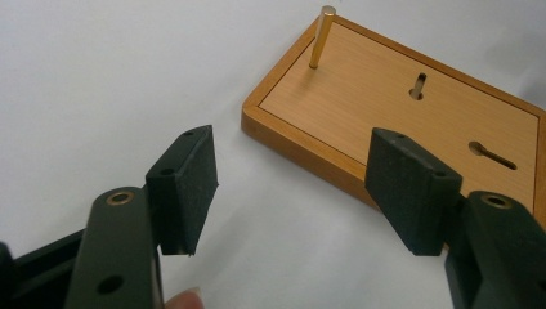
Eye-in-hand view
Q1. Give the depth of the spot at pixel <14, 135> relative to the camera. Round it.
A1. ~15 cm.

Q2. What distance is the spot at pixel <253, 173> from the camera at? Round it.
A2. ~16 cm.

Q3. Depth comparison between the spot at pixel <256, 262> and the thin brass peg at <320, 35>: which is farther?
A3. The thin brass peg at <320, 35>.

Q4. I'd like the distance from the camera to the spot at pixel <113, 215>. Round it.
A4. ~7 cm.

Q5. Find which of the spot at pixel <143, 89> and the spot at pixel <283, 271> lies farther from the camera.
A5. The spot at pixel <143, 89>.

Q6. Looking at this photo, what's the depth of the spot at pixel <299, 292>? Round it.
A6. ~13 cm.

